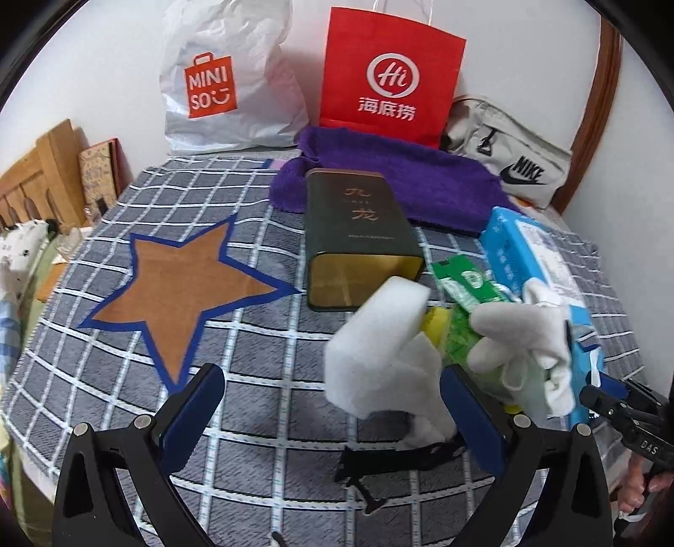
Which one's nearer, the green packet at column 468, row 282 or the beige pouch at column 510, row 156?
green packet

How far is the white sponge at column 379, row 337 from where the picture was taken, in m? Number only.
0.125

Is the brown star at column 177, row 290 farther from the camera than the spot at pixel column 453, row 285, or is it the other way around?
brown star at column 177, row 290

Distance to the grey checked cloth at column 253, row 358 exceeds distance to the spot at pixel column 388, row 342 by how much, in m? Number only.
0.044

please estimate depth for the purple towel at column 413, row 181
I need it in m. Number only.
0.358

